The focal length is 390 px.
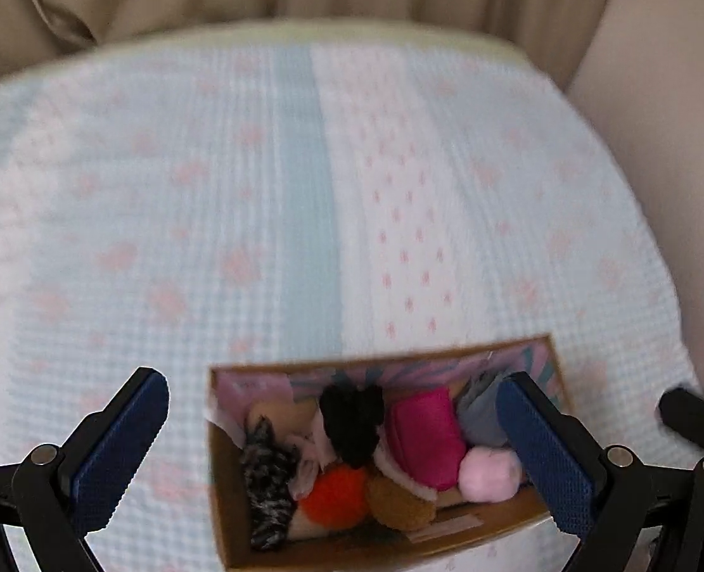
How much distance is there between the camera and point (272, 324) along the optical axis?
1.399ft

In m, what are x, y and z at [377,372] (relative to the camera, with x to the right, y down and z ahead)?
(0.023, 0.076, 0.338)

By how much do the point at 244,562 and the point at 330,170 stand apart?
48.0cm

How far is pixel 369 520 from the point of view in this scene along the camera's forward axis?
312 millimetres

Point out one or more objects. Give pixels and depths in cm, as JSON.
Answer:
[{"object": "brown pompom", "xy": [400, 505], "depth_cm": 29.0}, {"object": "cardboard box", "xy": [372, 556], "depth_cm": 25.0}, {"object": "black-and-white scrunchie", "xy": [264, 477], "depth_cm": 31.4}, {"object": "magenta pouch", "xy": [426, 436], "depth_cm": 34.7}, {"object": "orange pompom", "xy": [334, 499], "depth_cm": 29.8}, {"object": "black scrunchie", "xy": [353, 420], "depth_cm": 31.9}]

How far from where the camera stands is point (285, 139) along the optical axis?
54.4 cm

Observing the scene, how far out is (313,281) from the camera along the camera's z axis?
1.490ft

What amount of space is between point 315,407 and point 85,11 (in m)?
0.896

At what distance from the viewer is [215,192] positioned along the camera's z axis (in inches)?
19.33

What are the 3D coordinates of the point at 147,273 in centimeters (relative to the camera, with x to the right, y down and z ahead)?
(-24.7, -1.2, 42.8)

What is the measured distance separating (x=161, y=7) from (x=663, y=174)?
1.138 metres

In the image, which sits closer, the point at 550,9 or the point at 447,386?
the point at 447,386

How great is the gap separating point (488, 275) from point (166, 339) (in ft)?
1.305

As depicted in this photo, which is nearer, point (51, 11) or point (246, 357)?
point (246, 357)

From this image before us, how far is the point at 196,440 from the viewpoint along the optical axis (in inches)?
14.05

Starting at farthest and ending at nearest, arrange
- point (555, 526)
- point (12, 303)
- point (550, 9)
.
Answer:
point (550, 9), point (12, 303), point (555, 526)

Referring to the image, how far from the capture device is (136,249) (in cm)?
44.0

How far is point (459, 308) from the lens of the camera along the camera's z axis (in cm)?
45.9
